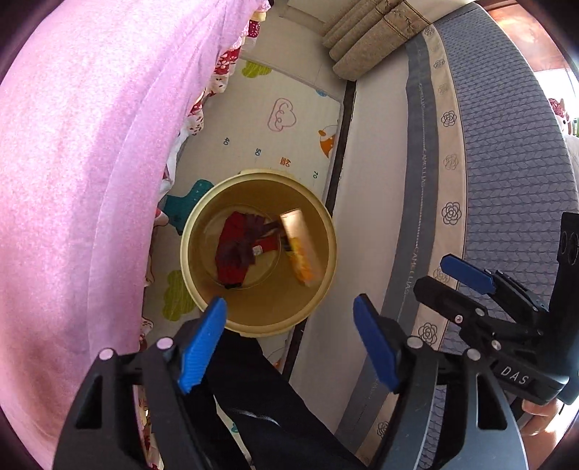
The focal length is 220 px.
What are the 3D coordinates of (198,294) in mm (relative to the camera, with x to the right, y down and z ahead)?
(-145, 81, 325)

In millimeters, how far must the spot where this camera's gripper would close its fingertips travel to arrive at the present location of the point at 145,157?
209

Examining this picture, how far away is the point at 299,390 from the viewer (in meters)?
0.579

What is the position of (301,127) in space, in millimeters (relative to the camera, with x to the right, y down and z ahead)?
(38, -384, 672)

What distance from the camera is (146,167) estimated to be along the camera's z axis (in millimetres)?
197

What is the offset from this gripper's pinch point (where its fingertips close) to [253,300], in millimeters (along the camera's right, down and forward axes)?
(-87, 103, 383)

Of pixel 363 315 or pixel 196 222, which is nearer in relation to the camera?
pixel 363 315

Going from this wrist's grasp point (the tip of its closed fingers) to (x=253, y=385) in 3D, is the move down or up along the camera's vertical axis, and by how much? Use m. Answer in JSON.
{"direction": "down", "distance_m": 0.255}

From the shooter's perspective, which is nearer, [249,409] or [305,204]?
[249,409]

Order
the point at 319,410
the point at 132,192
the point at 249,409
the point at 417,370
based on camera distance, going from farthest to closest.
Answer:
1. the point at 319,410
2. the point at 249,409
3. the point at 132,192
4. the point at 417,370

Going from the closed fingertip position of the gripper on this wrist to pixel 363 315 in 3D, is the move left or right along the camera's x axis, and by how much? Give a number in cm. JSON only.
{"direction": "right", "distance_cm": 3.5}

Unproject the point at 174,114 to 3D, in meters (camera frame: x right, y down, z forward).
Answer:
(-0.130, -0.146, 0.196)

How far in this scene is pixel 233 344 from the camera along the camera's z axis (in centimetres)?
53.5

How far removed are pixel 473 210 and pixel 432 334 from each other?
195 millimetres

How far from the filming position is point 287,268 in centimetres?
57.0

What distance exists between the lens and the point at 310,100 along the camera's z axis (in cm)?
68.2

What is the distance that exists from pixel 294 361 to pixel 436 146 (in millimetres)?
705

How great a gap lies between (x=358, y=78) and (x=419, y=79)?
15.72 inches

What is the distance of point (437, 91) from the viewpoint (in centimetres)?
30.8

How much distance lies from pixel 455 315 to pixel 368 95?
2.521 ft

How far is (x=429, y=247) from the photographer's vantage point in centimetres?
31.0

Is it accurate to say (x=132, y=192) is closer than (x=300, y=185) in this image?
Yes

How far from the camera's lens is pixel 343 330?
50.4cm

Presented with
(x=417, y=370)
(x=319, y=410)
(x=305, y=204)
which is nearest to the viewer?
(x=417, y=370)

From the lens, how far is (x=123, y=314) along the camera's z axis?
216 millimetres

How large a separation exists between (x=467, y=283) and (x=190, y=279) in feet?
1.166

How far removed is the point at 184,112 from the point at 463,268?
14.18 inches
